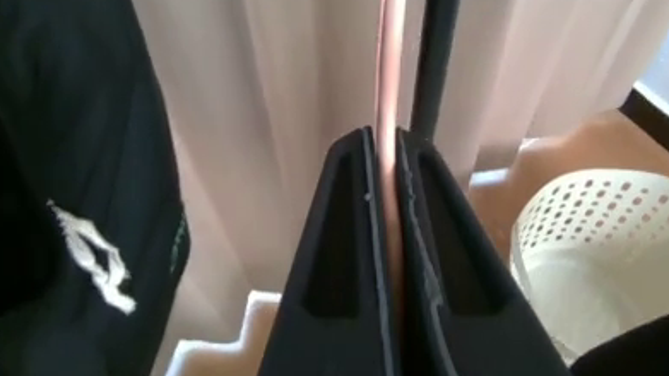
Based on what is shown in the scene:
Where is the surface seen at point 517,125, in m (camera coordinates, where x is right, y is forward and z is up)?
(0.420, 1.285, 0.144)

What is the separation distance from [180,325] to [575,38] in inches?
37.70

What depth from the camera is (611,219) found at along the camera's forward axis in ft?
3.864

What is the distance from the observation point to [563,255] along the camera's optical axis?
1.286 meters

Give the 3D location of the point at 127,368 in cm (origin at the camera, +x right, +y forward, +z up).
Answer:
(-18.7, 50.6, -16.2)

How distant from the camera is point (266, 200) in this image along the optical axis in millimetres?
920

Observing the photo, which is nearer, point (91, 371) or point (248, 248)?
point (91, 371)

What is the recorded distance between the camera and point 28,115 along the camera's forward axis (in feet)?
0.960

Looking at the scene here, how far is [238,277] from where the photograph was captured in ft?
3.586

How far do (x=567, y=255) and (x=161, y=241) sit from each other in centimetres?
103.6

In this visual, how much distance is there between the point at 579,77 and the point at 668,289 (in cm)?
49.1

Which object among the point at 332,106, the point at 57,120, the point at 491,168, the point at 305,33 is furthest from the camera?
the point at 491,168

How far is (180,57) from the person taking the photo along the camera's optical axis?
0.598 m

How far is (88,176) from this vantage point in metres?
0.344

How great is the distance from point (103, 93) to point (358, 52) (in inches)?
19.33

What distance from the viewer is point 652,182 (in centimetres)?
106.8

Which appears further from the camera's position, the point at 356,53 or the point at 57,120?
the point at 356,53

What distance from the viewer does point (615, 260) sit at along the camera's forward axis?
124.8cm

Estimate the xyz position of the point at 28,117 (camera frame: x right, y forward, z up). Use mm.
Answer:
(-161, 292, 37)

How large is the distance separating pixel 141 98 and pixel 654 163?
4.686ft

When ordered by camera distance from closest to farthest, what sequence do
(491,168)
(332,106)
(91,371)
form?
1. (91,371)
2. (332,106)
3. (491,168)

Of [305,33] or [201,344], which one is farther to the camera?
[201,344]

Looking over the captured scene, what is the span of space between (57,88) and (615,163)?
56.88 inches
